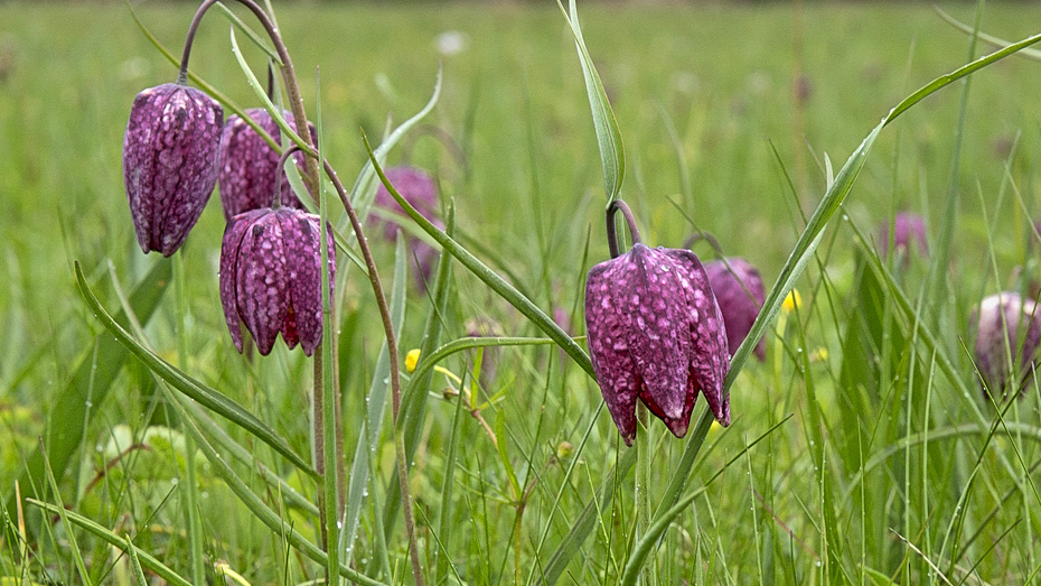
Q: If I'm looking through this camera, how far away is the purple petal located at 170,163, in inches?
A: 15.4 in
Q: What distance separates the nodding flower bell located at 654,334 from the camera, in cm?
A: 34.4 cm
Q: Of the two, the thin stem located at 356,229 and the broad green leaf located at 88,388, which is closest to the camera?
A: the thin stem
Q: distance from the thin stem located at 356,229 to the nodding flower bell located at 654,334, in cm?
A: 6.5 cm
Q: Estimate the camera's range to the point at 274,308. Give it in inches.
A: 14.8 in
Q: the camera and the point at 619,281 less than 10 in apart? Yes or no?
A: no
